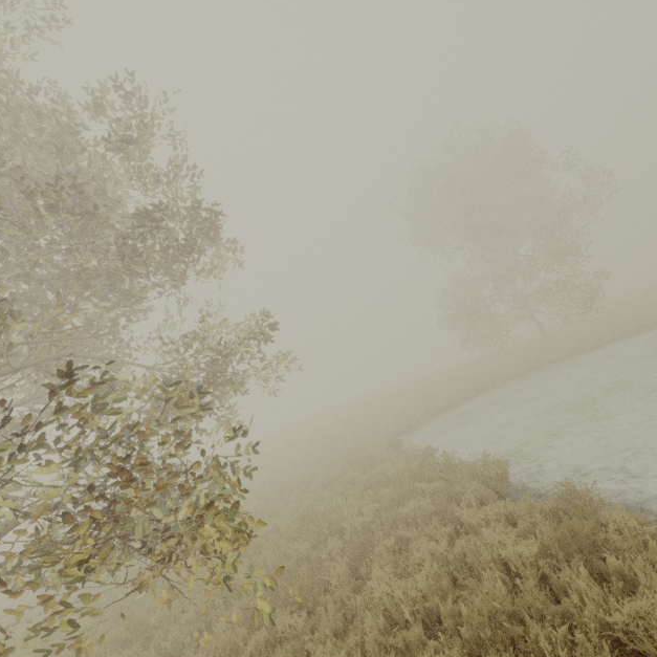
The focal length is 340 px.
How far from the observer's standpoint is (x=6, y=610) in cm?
332

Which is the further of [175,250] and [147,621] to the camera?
[147,621]

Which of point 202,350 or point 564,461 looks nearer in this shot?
point 202,350

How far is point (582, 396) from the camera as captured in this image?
11.8m

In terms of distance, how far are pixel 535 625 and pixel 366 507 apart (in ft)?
16.2

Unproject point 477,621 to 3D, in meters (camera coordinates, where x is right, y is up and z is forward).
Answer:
(1.65, -3.25, 3.68)

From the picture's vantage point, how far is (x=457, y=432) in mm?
13363

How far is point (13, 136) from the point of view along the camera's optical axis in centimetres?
693

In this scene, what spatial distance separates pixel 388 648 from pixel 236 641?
2554 millimetres

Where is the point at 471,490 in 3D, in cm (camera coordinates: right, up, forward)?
(308, -351, 719)

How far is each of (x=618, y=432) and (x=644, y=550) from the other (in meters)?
5.29

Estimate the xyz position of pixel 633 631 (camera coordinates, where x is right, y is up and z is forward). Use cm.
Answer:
(300, -298, 327)

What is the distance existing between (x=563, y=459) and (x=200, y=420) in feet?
28.6

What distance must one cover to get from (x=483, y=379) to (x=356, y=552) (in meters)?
15.3

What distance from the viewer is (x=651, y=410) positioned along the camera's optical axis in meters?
8.72

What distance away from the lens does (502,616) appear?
3620 millimetres

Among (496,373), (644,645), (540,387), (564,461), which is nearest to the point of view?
(644,645)

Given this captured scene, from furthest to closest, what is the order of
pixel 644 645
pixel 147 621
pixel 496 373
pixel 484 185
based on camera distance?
pixel 484 185, pixel 496 373, pixel 147 621, pixel 644 645

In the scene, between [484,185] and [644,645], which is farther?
[484,185]

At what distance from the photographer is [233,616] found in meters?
3.70

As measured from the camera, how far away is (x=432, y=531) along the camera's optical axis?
612 centimetres

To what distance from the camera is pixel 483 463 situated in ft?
25.7
